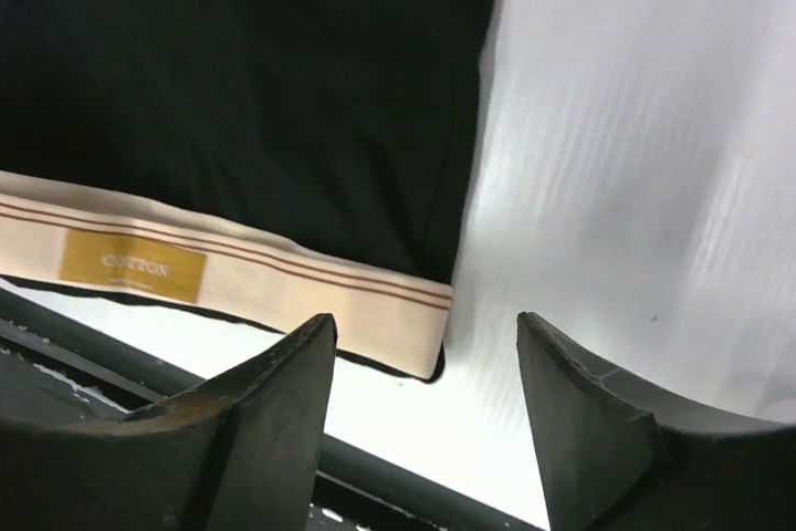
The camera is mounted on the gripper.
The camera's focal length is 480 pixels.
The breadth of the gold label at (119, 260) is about 0.023 meters.
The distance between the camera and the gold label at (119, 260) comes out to 0.208 meters.
